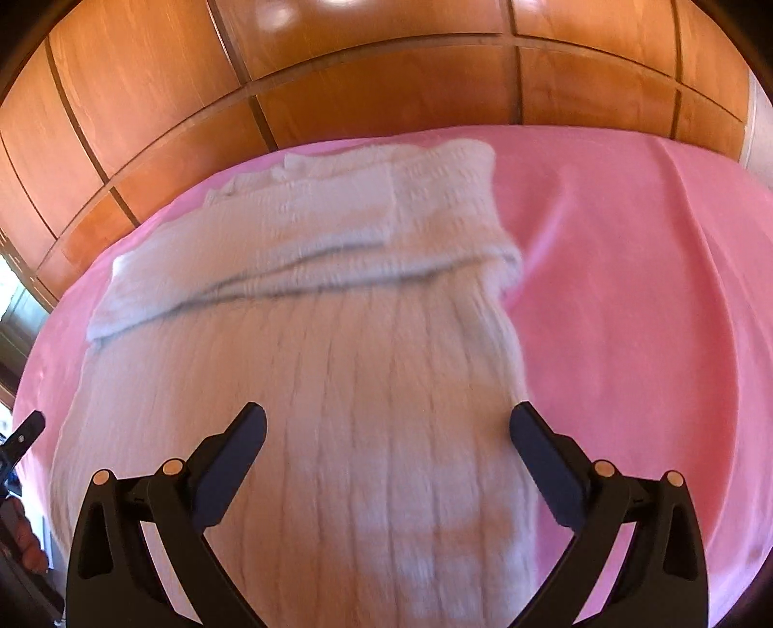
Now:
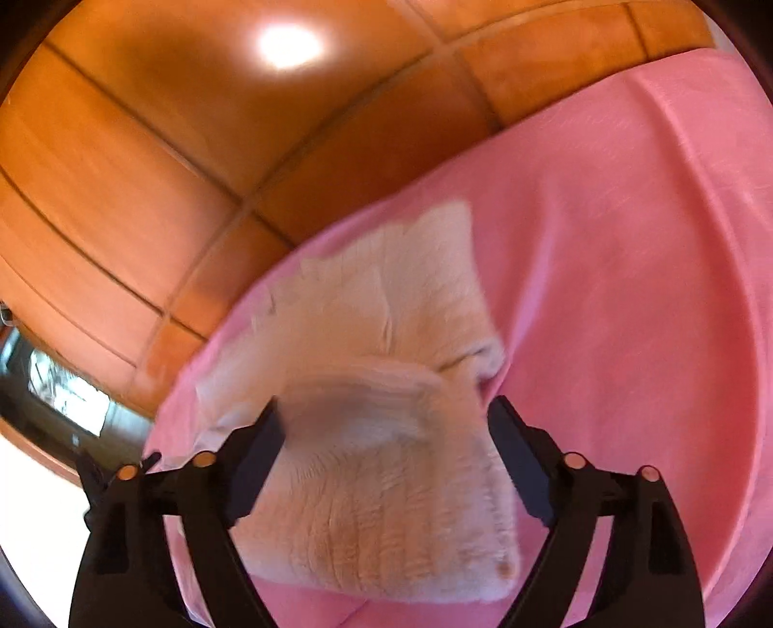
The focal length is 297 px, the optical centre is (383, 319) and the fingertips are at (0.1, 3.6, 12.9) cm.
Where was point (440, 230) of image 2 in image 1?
[468, 157]
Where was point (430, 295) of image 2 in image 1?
[449, 202]
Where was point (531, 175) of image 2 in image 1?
[551, 161]
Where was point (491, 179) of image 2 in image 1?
[514, 151]
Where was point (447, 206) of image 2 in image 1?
[478, 142]
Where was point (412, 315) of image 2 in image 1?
[425, 214]
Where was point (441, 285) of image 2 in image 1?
[464, 198]
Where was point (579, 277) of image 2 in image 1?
[590, 246]
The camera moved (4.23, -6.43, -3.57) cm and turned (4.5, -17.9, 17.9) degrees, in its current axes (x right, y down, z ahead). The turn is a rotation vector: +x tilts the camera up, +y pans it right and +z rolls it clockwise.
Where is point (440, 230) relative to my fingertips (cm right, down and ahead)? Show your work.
In image 1: (468, 157)
Lens distortion: too large to triangulate
Estimated depth ≈ 22.7 cm
Right of the camera ≈ 4.6 cm
Down from the camera ≈ -7.1 cm
From the fingertips = (right, down, depth) - fingertips = (4.6, -7.1, 22.7) - (0.1, 3.6, 12.9) = (4.5, -10.7, 9.8) cm
Is that point where the fingertips would close? no
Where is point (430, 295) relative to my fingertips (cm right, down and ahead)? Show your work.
In image 1: (449, 202)
Lens distortion: too large to triangulate
Estimated depth ≈ 20.6 cm
Right of the camera = (x - centre x) * depth / focal length = (430 - 383) * 20.6 / 297 = 3.3 cm
Down from the camera = (y - centre y) * depth / focal length = (295 - 319) * 20.6 / 297 = -1.7 cm
From the fingertips = (right, down, depth) - fingertips = (3.3, -1.7, 20.6) - (0.1, 3.6, 12.9) = (3.2, -5.3, 7.7) cm
Is that point where the fingertips would close? no
